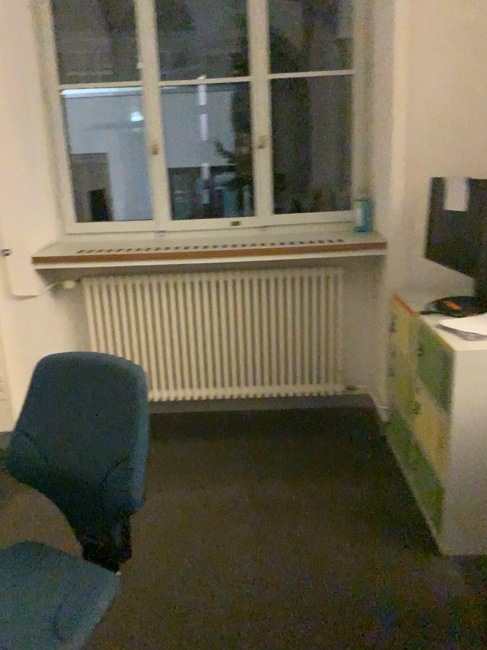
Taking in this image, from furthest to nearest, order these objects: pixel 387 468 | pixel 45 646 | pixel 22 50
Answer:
pixel 22 50
pixel 387 468
pixel 45 646

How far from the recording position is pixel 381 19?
8.76 feet

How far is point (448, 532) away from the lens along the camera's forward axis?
2247 mm

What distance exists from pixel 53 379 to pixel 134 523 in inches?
46.6

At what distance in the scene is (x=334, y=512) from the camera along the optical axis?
8.18 ft

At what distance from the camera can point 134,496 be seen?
4.57 ft

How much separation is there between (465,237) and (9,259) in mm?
2150

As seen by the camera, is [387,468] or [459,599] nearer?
[459,599]

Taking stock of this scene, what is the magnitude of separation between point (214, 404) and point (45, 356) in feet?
6.35

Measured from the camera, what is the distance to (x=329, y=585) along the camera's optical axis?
2.07 metres

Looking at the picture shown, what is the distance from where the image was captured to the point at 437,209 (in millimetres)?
2616

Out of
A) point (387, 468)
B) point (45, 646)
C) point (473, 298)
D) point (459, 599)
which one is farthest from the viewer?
point (387, 468)

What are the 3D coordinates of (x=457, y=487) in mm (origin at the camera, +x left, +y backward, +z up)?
(-781, -2177, -595)

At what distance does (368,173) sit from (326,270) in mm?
557

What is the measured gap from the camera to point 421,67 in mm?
2682

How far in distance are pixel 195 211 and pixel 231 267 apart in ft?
1.31

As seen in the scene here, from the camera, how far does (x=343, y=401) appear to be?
3.42 metres

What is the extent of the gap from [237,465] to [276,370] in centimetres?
68

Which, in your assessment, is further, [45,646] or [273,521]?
[273,521]

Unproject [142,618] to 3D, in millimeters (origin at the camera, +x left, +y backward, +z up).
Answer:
(333, -1959, -968)

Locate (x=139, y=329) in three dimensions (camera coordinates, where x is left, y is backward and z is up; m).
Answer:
(0.58, -3.30, -0.02)

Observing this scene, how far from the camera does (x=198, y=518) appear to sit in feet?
8.18

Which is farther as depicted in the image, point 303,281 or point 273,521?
point 303,281
